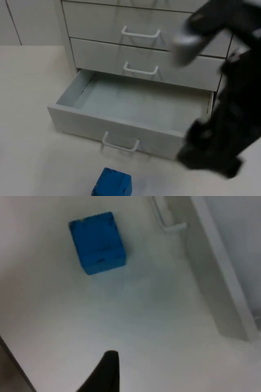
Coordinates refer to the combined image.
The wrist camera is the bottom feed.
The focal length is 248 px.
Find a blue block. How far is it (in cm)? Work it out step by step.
Pixel: (97, 241)
Edges: (90, 216), (106, 270)
Apparent span = √((106 - 90)² + (270 - 216)²) = 56 px
True span ≈ 6.5 cm
Depth = focal length · true span / apparent span = 248 · 6.5 / 56 = 28.8 cm
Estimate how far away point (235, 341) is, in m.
0.309
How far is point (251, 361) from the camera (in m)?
0.307
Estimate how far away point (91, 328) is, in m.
0.303
